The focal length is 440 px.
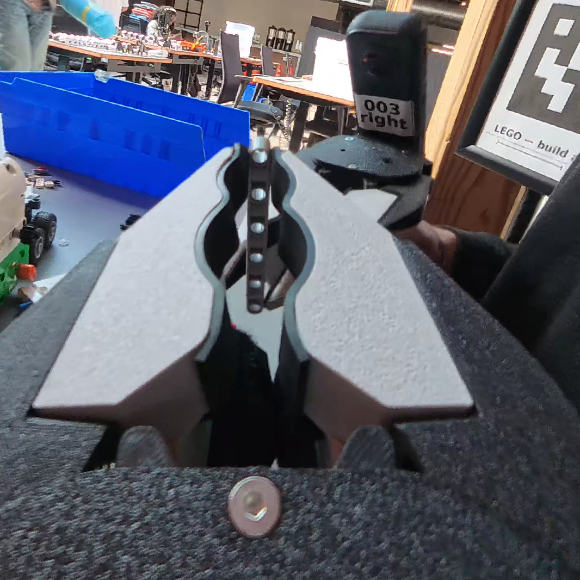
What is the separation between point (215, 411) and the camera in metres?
0.134

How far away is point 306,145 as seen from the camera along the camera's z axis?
3784 mm

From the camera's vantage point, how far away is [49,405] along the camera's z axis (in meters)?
0.067

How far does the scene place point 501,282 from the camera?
304 mm

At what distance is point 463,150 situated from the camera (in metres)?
0.696

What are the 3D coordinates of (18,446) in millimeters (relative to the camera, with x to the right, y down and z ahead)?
(-37, 20, 62)

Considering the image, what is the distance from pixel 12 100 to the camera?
0.483 metres

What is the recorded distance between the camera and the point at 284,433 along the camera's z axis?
11.8 cm

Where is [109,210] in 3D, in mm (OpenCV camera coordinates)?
(-199, -92, 455)

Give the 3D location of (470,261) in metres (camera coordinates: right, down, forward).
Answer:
(0.135, -0.028, 0.347)

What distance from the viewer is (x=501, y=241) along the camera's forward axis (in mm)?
365

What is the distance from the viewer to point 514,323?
28.4cm

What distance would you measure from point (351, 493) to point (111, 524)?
0.089 feet
